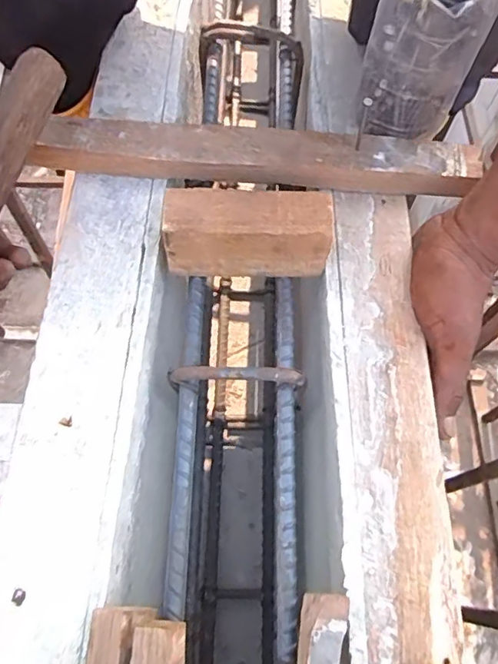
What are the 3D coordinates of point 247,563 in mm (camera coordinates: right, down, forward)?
(-1, 218, 498)

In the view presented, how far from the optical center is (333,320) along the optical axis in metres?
0.330

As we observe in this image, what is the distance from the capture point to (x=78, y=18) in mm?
369

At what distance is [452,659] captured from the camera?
25.8 cm

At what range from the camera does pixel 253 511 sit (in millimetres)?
516

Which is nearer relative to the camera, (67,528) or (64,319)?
(67,528)

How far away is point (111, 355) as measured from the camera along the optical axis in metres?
0.312

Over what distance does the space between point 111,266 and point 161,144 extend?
8.9 cm

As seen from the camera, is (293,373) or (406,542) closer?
(406,542)

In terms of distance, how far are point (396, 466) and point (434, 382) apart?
0.056 meters

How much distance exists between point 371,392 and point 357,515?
70 mm

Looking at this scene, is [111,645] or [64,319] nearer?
[111,645]

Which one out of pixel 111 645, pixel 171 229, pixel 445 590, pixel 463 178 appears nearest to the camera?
pixel 111 645

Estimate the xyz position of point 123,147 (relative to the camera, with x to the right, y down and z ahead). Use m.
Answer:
(-0.084, -0.123, 0.352)

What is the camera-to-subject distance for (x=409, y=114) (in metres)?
0.346

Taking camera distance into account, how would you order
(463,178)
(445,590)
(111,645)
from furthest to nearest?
(463,178), (445,590), (111,645)

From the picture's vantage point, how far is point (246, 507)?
0.520m

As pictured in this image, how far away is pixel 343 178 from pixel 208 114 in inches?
5.39

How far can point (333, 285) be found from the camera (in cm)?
33.8

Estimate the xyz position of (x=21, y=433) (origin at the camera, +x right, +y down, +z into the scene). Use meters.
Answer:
(-0.126, 0.056, 0.292)

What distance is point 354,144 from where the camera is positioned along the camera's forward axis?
0.353m

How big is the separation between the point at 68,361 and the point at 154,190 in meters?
0.132

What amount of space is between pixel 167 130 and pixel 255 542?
0.373m
